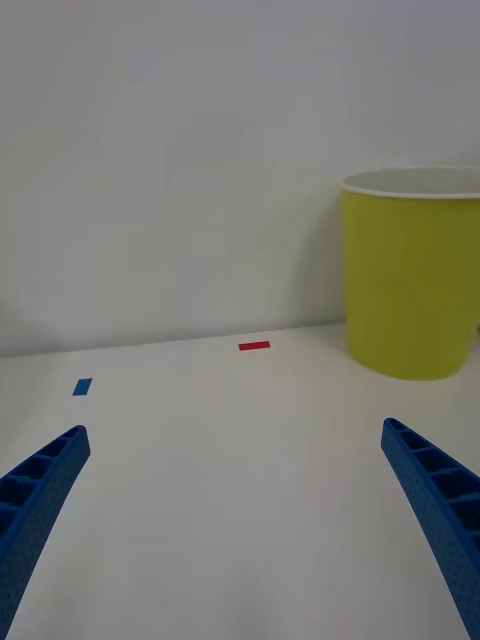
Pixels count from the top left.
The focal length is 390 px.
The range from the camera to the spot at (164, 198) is 0.532 meters.
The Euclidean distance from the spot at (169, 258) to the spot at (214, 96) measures 0.218 meters.
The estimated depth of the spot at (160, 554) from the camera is 0.309 meters.
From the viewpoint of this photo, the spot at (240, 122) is 0.498 meters away.
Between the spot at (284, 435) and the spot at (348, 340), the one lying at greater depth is the spot at (348, 340).
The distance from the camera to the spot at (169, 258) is 0.570 meters.
